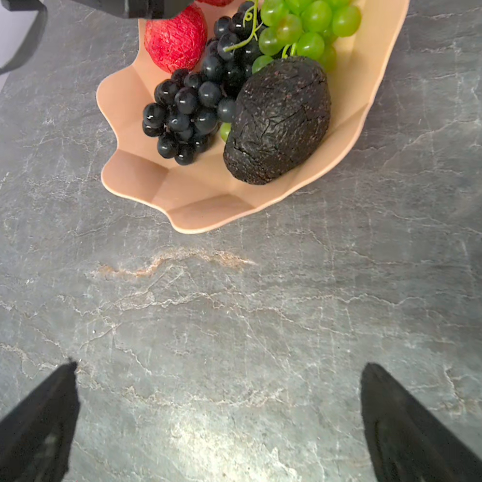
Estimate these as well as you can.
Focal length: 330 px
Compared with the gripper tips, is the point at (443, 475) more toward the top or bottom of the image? bottom
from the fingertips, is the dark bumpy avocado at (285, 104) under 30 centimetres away yes
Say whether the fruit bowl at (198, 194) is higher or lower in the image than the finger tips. higher
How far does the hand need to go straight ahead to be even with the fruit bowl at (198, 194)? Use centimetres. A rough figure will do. approximately 17 centimetres
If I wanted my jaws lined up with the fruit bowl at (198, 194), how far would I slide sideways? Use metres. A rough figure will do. left 0.01 metres
